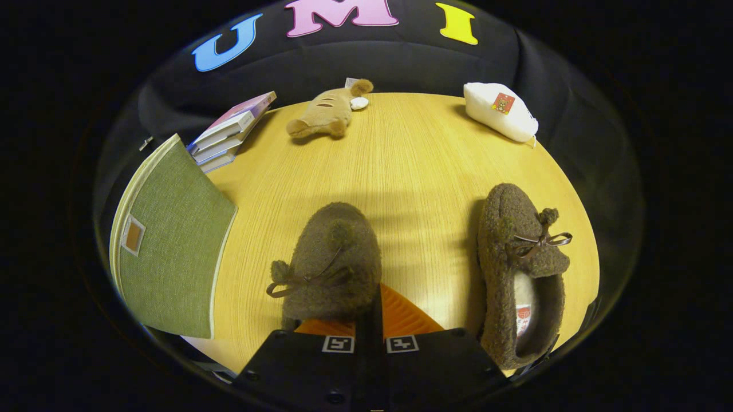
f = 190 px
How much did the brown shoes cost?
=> The photo can't tell us that.
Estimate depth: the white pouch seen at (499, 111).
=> 24.6 cm
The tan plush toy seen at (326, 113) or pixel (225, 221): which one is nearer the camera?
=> pixel (225, 221)
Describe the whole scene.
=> A gripper with orange fingers reaches over a light wooden table that holds a pair of fuzzy brown shoes with bows. Around them are a green fabric-covered object, a stack of books, a tan plush toy and a white item with a red label. Large colorful letters are attached to a dark backdrop behind the table.
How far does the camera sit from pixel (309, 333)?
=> 6.8 cm
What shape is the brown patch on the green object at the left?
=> Roughly rectangular
